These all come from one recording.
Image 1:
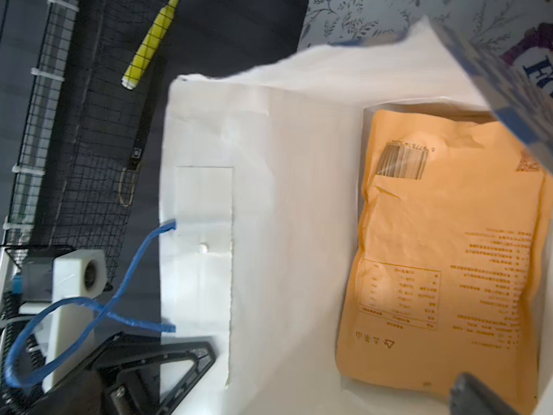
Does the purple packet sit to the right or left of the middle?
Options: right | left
right

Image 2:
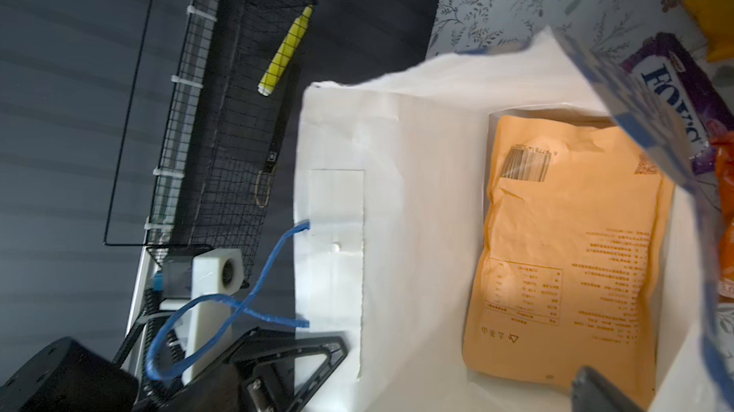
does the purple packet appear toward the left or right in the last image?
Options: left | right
right

